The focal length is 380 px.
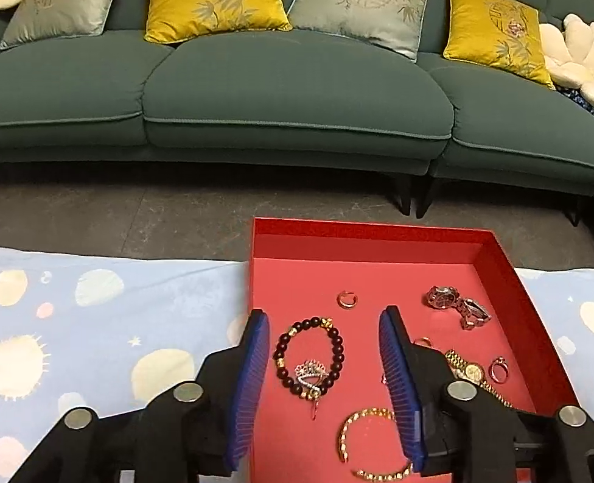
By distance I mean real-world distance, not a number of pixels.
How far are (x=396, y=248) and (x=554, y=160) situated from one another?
0.80 m

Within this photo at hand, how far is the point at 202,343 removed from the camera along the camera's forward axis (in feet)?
0.92

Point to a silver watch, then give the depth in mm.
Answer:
(445, 299), 323 mm

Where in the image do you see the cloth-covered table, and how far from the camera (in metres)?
(49, 366), 0.241 metres

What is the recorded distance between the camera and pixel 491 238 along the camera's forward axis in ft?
1.13

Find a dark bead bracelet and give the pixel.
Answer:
[279, 354]

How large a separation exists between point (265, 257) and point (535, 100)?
96.8 centimetres

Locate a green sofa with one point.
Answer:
[262, 105]

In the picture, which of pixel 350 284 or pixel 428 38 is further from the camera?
pixel 428 38

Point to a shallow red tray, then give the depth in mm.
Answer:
[384,254], 356 mm

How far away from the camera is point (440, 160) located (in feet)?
2.93

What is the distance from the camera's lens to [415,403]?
7.4cm

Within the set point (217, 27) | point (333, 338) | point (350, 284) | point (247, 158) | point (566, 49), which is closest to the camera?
point (333, 338)

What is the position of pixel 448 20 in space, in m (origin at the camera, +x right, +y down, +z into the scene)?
(0.506, -0.755, 1.054)

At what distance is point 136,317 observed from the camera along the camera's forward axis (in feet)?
0.95

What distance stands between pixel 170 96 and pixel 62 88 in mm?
277

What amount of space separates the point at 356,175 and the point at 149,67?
0.71 metres

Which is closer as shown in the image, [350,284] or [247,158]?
[350,284]

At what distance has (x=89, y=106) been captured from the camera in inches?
27.45

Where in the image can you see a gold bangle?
(353, 427)

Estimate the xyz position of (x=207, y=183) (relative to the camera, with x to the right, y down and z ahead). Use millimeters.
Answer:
(-263, -168, 1072)

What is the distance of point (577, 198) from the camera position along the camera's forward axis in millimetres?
1114

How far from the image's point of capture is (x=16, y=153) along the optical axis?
75.5 cm
